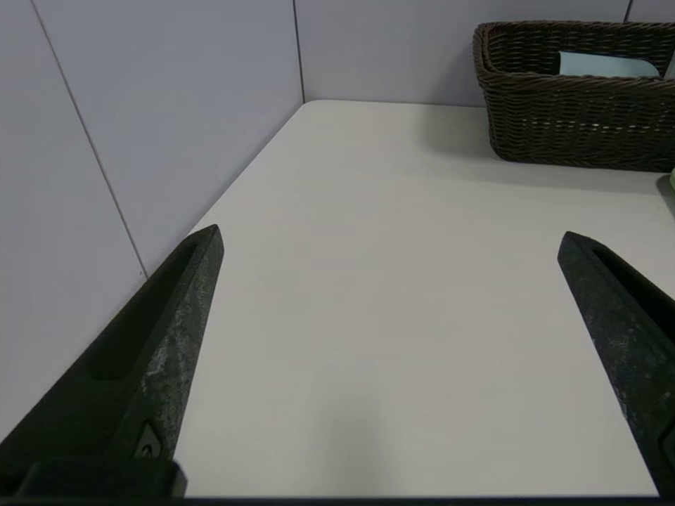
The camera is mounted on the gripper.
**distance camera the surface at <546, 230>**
Close to 15 inches.

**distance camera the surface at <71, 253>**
Close to 11 inches.

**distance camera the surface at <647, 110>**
Close to 15 inches.

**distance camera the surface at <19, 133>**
Close to 10 inches.

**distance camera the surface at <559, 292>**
Close to 12 inches.

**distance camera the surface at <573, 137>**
Close to 17 inches.

